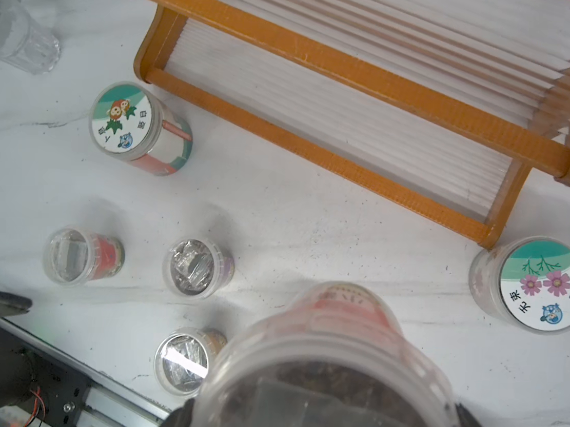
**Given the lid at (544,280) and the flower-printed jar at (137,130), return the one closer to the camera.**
Looking at the lid at (544,280) and the flower-printed jar at (137,130), what sits nearer the lens is the lid.

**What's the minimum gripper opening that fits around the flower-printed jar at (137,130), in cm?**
To fit around the flower-printed jar at (137,130), the fingers should spread 7.6 centimetres.

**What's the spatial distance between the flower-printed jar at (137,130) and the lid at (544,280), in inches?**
The distance of the flower-printed jar at (137,130) from the lid at (544,280) is about 17.4 inches.

